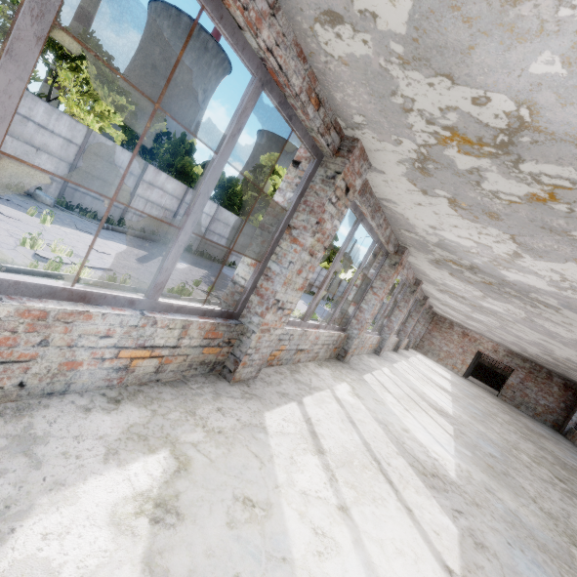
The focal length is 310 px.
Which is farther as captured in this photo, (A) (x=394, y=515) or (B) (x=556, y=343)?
(B) (x=556, y=343)

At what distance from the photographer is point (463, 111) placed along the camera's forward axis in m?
2.27

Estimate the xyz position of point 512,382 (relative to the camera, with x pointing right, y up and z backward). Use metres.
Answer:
(15.16, -6.35, -20.97)

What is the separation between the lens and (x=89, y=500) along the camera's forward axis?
1.71 meters

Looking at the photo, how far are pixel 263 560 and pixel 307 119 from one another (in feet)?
11.3

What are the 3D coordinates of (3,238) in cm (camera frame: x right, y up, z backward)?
(-692, 121, -767)

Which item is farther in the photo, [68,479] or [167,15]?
[167,15]

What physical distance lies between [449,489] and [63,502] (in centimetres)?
433

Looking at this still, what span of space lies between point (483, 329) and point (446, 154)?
16968 millimetres

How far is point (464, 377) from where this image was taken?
891 inches

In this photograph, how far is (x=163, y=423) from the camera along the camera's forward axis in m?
2.56

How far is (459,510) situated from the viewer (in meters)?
3.66

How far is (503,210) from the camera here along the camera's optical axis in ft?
11.0

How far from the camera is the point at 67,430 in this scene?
205 cm

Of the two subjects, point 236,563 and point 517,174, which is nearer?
point 236,563

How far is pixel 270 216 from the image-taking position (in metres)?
3.86

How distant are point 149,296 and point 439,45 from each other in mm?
2686

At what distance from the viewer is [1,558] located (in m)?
1.31

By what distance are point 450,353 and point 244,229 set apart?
18.4 metres

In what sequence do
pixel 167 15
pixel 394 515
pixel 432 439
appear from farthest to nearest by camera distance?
1. pixel 167 15
2. pixel 432 439
3. pixel 394 515

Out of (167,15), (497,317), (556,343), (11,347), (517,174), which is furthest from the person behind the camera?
(167,15)

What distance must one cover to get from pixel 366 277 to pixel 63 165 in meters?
14.5

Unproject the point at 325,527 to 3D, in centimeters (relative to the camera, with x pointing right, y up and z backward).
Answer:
(28, -182, -236)
